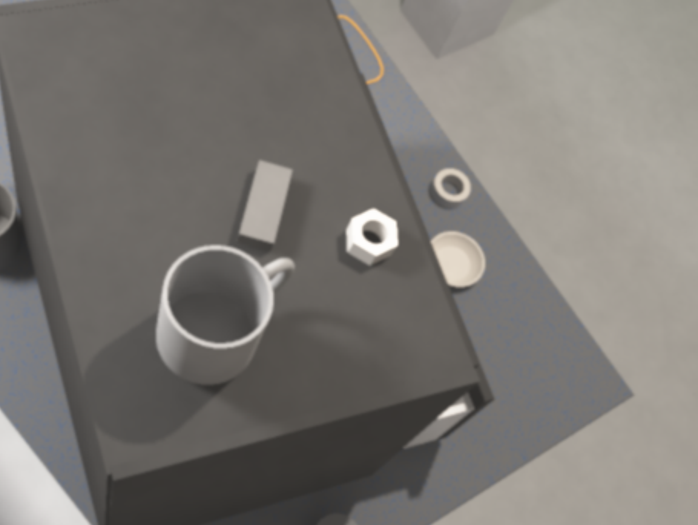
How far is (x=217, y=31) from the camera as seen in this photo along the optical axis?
2.985ft

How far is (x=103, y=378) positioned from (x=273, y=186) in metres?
0.221

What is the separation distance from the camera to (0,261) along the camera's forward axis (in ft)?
3.622

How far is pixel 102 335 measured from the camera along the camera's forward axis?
75.6cm

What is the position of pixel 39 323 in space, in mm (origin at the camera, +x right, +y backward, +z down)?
(-363, -1106, 71)

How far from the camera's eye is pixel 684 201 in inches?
98.99

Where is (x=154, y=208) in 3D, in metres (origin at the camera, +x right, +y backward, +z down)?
(-0.166, -0.816, -0.047)

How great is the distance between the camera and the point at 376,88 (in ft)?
4.488

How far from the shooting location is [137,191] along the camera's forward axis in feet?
2.686

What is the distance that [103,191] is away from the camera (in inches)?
31.94

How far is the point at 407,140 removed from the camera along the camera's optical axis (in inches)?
52.84

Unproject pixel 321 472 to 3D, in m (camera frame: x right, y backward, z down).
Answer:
(-0.028, -0.985, 0.215)

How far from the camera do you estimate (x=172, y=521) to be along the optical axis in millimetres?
967
